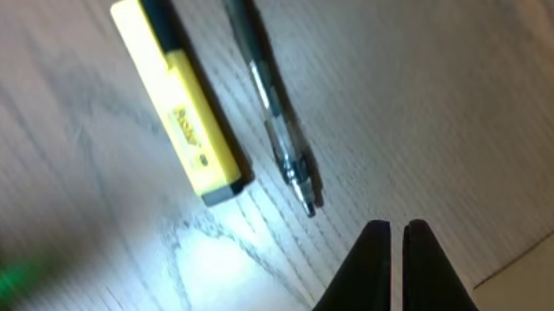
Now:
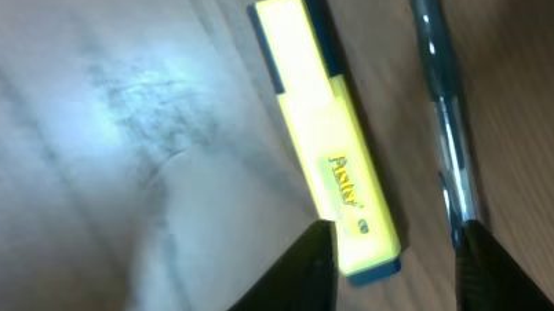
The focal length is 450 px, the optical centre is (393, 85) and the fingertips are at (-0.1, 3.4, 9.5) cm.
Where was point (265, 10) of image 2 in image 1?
[115, 10]
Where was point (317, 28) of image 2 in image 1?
[152, 19]
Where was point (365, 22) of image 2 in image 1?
[197, 12]
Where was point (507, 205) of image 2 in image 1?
[326, 147]
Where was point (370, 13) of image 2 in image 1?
[198, 4]
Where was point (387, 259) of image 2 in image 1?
[224, 185]
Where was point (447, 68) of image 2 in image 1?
[252, 39]
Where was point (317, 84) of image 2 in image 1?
[155, 58]
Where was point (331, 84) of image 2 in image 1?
[166, 58]
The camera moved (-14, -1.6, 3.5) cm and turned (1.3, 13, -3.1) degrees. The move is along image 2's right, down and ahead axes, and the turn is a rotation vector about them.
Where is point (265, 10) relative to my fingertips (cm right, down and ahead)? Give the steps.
Same point in image 1: (115, 10)
Lens distortion: small
Corrected for the turn = (115, 10) rotated by (-1.3, -13, 3.1) degrees = (-45, -14)
Disparity in x = -45 - 265 = -310 px
Pixels from centre = -45 - 393 = -438 px
Depth = (focal length × move right - pixels from centre × move ahead) / disparity = (450 × (-14) - (-438) × 3.5) / (-310) = (-6300 - (-1533)) / (-310) = -4767 / (-310) = 15.4 cm
Right of the camera = (x - centre x) × depth / focal length = (265 - 393) × 15.4 / 450 = -4.4 cm
Down from the camera = (y - centre y) × depth / focal length = (10 - 85) × 15.4 / 450 = -2.6 cm
From the fingertips = (right, down, depth) - fingertips = (-4.4, -2.6, 15.4) - (-0.1, 3.4, 9.5) = (-4.3, -6.0, 5.9) cm
Would closing now pinch that exact spot? no
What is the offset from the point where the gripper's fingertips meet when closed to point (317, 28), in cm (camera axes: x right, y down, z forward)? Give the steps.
Same point in image 1: (152, 19)
Lens distortion: small
Corrected for the turn = (152, 19) rotated by (-1.3, -13, 3.1) degrees = (6, 1)
Disparity in x = 6 - 317 = -311 px
Pixels from centre = 6 - 393 = -387 px
Depth = (focal length × move right - pixels from centre × move ahead) / disparity = (450 × (-14) - (-387) × 3.5) / (-311) = (-6300 - (-1354.5)) / (-311) = -4945.5 / (-311) = 15.9 cm
Right of the camera = (x - centre x) × depth / focal length = (317 - 393) × 15.9 / 450 = -2.7 cm
Down from the camera = (y - centre y) × depth / focal length = (28 - 85) × 15.9 / 450 = -2.0 cm
From the fingertips = (right, down, depth) - fingertips = (-2.7, -2.0, 15.9) - (-0.1, 3.4, 9.5) = (-2.6, -5.4, 6.4) cm
Would closing now pinch that exact spot? no
